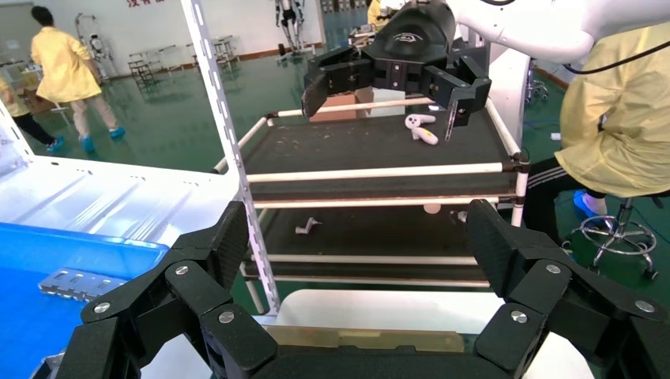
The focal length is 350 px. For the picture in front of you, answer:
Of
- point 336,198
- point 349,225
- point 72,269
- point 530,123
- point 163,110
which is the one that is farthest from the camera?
point 163,110

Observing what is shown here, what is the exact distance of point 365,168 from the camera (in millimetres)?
1269

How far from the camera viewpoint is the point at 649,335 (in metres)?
0.081

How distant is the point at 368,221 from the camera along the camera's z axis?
172.2 centimetres

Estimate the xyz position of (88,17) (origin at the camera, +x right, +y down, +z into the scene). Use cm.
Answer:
(-371.5, -265.0, 512.1)

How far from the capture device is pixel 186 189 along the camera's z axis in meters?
0.636

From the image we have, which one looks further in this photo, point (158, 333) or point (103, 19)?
point (103, 19)

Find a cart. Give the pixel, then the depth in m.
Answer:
(379,151), 1.398 m

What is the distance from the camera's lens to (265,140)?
149.5cm

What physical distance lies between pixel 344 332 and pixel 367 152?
840 millimetres

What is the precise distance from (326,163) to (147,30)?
17.909 ft

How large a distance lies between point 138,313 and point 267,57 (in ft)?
20.531

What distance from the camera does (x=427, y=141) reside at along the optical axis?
1.443 m

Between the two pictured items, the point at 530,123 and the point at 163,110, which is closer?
the point at 530,123

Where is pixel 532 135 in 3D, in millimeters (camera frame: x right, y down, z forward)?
(1669, -497, 2907)

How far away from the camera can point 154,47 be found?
5.407 m

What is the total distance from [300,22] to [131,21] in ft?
8.440

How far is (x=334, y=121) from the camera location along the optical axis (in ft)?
5.528
